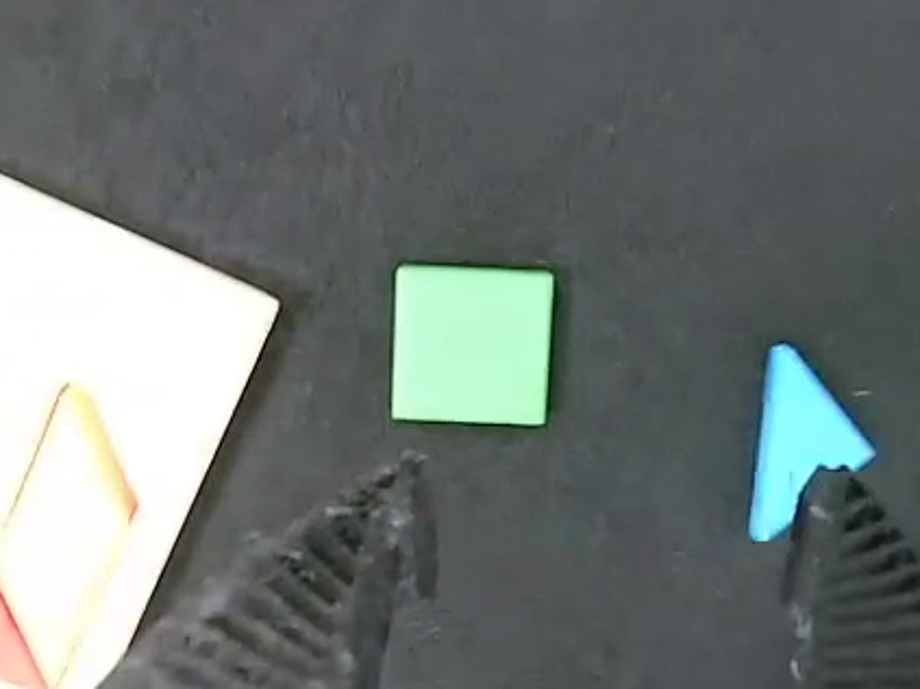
The estimated depth of the small blue triangle from the camera is 9.2 in.
Width-wise, the green square comes in at 1.4 in.
From the viewpoint of this photo, the tray is 9.0 in away.
